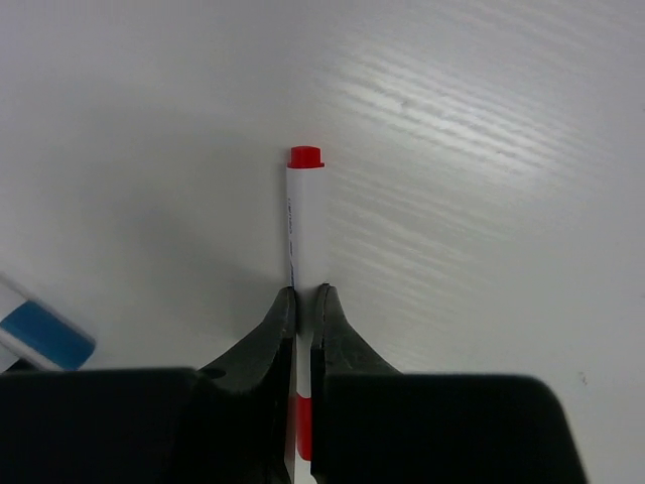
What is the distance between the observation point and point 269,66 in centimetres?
13.4

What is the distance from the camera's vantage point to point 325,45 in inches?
5.28

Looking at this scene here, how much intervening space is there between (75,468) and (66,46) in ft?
0.474

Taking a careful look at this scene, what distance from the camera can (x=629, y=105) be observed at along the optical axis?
145 mm

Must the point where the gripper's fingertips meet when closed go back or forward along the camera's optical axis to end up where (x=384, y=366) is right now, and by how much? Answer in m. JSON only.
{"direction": "back", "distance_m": 0.067}

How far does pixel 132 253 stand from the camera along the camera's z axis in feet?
0.476

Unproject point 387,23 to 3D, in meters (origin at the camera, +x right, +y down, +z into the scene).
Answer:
(0.021, -0.075, 0.134)

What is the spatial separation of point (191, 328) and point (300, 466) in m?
0.074

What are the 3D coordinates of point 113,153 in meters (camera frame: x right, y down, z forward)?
(-0.073, -0.032, 0.137)

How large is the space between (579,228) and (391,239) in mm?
75

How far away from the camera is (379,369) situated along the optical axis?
0.258 ft

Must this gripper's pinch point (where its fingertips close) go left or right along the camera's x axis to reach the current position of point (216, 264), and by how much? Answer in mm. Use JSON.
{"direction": "left", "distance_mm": 35}

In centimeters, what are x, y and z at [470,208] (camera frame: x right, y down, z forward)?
(5.5, -1.4, 15.0)

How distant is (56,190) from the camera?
0.454ft

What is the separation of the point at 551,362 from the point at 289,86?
153mm

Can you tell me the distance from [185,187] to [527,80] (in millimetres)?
128

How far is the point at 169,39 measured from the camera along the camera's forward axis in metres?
0.131

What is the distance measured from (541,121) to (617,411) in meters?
0.132

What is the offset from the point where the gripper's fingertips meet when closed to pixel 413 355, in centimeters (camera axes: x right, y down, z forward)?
(4.1, 2.6, 1.2)

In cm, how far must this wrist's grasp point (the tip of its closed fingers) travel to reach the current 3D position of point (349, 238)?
2.6

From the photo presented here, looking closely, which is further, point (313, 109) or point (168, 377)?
point (313, 109)

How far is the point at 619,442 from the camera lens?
17.8cm

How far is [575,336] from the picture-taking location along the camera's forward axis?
0.540ft

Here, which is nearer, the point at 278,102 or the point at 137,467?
the point at 137,467
